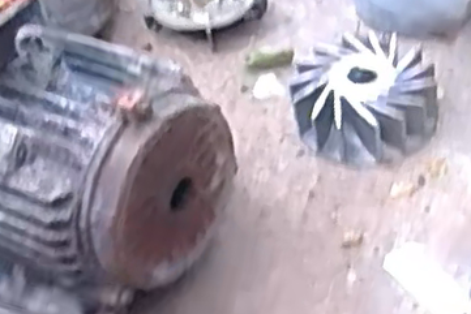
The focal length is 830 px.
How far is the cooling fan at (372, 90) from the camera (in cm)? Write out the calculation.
Opposite edges: (289, 96), (438, 96)
Physical size ~ 14.9 cm
Size in the image = 438 - 289 = 149 px
Distance from the camera = focal length * physical size / size in the image = 830 * 14.9 / 149 = 83.0 cm
